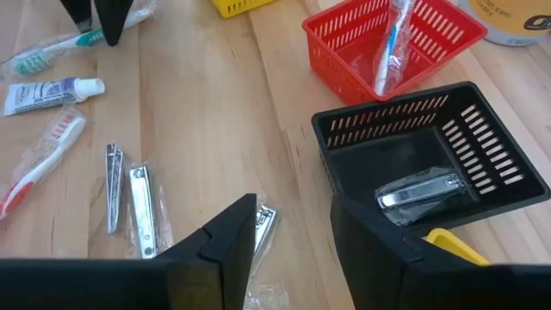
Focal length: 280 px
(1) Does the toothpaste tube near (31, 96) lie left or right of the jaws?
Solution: left
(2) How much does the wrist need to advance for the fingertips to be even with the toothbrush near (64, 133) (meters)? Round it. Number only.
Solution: 0.16
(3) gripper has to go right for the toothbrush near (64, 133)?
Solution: No
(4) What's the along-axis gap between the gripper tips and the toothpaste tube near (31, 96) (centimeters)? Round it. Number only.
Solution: 19
